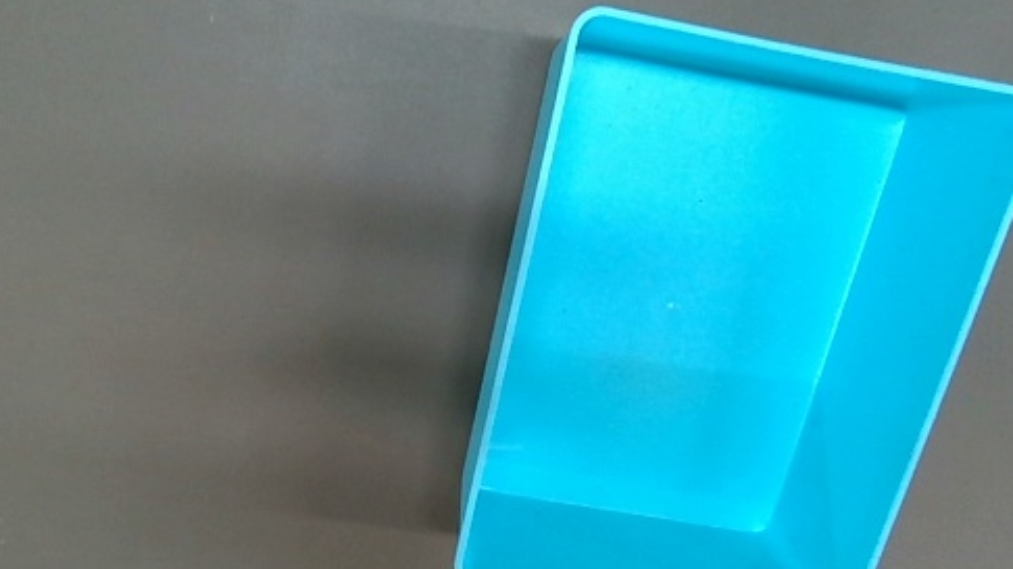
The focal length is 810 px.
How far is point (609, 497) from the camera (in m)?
0.562
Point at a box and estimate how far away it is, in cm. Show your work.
Pixel: (930, 353)
Opposite edges: (506, 289), (949, 378)
Apparent size = √((949 - 506)² + (378 - 289)²) = 452 px
Physical size ≈ 24.5 cm
Distance from the camera = focal length · physical size / apparent size = 810 · 24.5 / 452 = 43.9 cm
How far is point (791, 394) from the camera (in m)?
0.541
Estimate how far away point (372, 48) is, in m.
0.478
